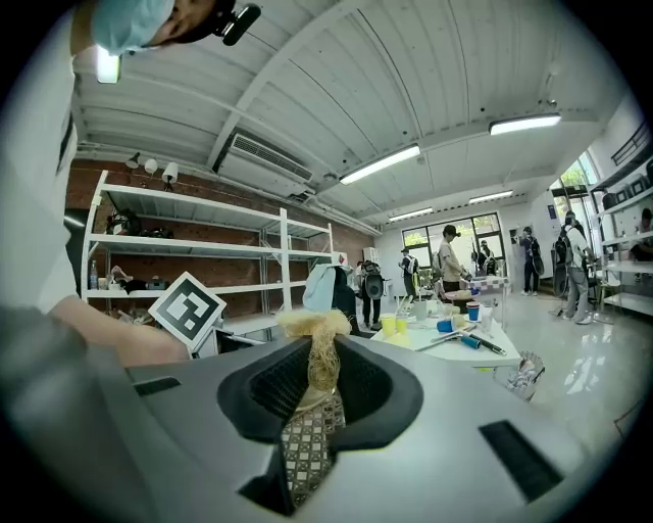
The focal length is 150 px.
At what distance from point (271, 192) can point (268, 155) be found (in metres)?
0.832

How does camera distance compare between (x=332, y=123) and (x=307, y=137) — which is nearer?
(x=332, y=123)

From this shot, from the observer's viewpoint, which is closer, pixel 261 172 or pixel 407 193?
pixel 261 172

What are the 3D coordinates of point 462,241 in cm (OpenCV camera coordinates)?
(421.3, -52.1, 375.3)

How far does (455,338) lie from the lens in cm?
48.7

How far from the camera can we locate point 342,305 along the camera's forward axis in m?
1.063

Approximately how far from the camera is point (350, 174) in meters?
2.091

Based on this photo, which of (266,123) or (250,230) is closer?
(266,123)

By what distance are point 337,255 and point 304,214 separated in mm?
1185

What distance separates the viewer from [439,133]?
150.3 cm

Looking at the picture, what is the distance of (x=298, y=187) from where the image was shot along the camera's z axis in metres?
2.445

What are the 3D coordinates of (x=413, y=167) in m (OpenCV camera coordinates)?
(1.663, -1.707, 2.386)

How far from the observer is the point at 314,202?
118.37 inches

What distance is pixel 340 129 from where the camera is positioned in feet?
5.466

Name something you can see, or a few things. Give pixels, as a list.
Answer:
- scrubber (314, 330)

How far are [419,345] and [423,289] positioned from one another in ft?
15.959

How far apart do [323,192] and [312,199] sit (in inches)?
10.68

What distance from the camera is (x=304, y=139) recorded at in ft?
5.939
